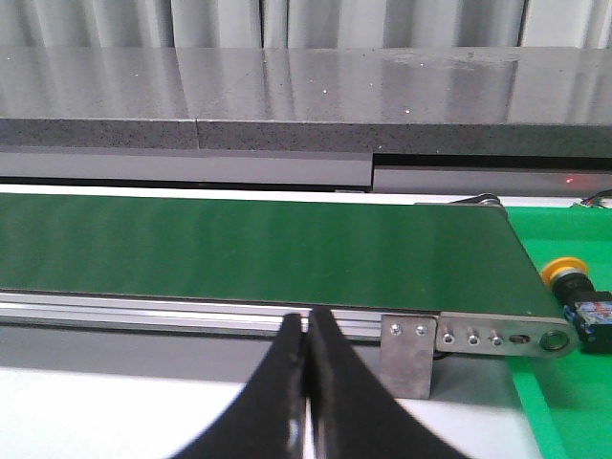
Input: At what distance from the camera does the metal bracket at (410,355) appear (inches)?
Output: 11.9
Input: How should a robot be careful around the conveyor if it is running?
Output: Keep clear of its moving parts
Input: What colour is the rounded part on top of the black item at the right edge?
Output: It is yellow-orange.
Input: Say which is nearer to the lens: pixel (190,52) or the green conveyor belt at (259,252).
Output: green conveyor belt at (259,252)
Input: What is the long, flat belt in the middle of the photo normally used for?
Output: Moving items along
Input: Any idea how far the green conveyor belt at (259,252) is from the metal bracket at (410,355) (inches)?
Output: 5.1
